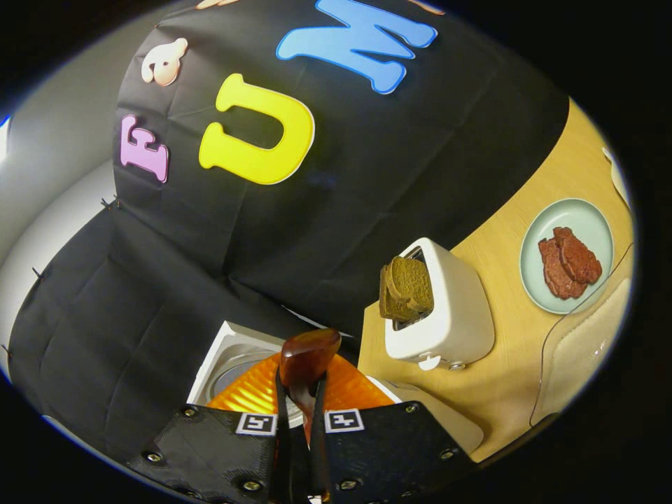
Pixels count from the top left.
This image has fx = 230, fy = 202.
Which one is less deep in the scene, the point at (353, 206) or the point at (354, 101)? The point at (354, 101).
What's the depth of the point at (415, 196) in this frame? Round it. 52 centimetres.
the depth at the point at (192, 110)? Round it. 41 centimetres.
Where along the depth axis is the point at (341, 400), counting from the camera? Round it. 8 centimetres.
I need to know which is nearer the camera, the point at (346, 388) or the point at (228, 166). The point at (346, 388).
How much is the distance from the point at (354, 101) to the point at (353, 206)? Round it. 29 centimetres.
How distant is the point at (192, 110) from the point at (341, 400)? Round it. 74 centimetres.
